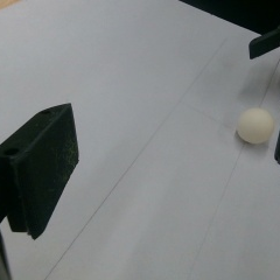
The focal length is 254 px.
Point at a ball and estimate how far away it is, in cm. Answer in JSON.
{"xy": [254, 125], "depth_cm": 27.1}
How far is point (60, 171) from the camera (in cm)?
8.7
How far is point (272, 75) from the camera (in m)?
0.389
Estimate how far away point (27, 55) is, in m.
0.320
